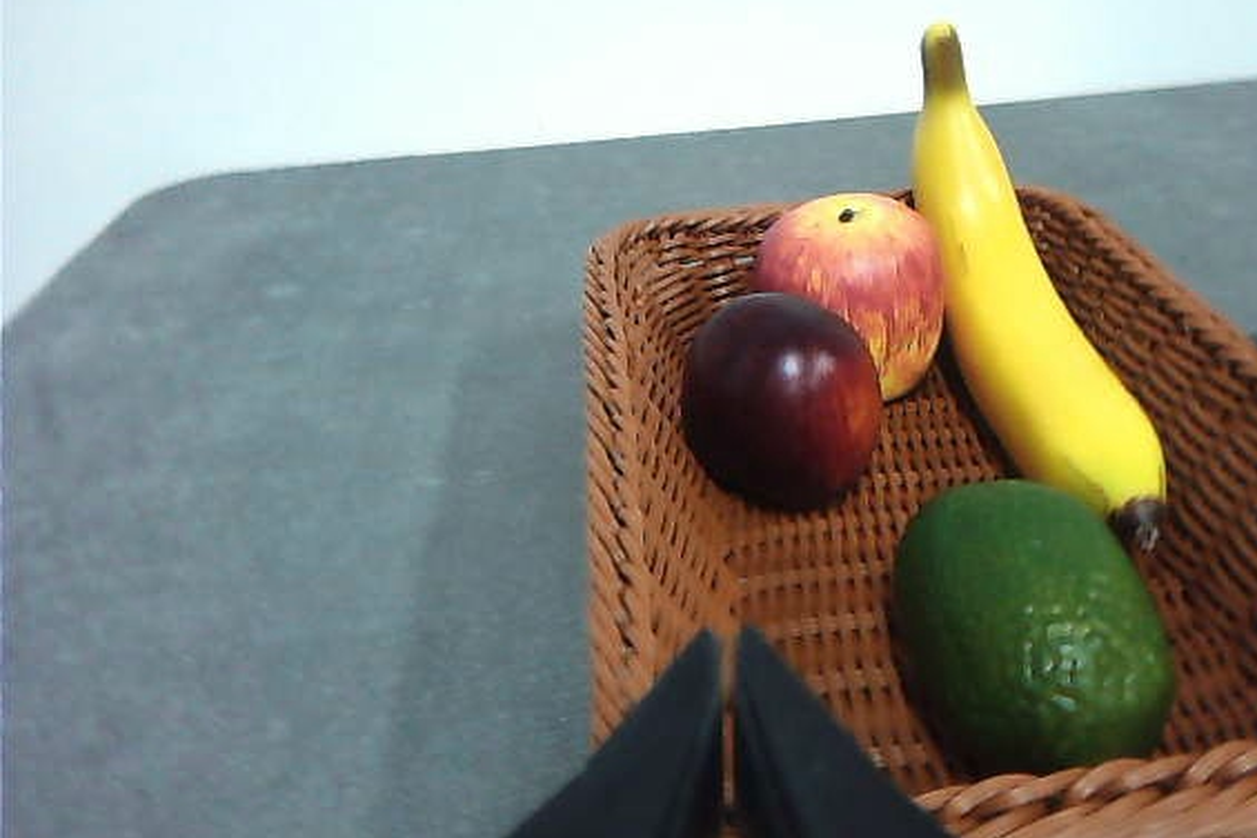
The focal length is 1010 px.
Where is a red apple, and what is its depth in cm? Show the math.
Pixel: (857, 278)
Opposite edges: (792, 209), (938, 339)
Span in the image = √((938 - 792)² + (339 - 209)²) = 195 px
Real span ≈ 6.9 cm
Distance = focal length × real span / span in the image = 1010 × 6.9 / 195 = 35.7 cm
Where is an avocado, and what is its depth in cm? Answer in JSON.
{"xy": [1035, 627], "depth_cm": 21.6}
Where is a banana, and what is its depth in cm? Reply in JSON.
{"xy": [1015, 316], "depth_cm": 34.1}
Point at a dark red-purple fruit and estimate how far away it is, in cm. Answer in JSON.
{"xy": [779, 396], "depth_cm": 29.7}
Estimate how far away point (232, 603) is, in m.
0.32
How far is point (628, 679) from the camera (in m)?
0.20
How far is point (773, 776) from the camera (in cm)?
8.7
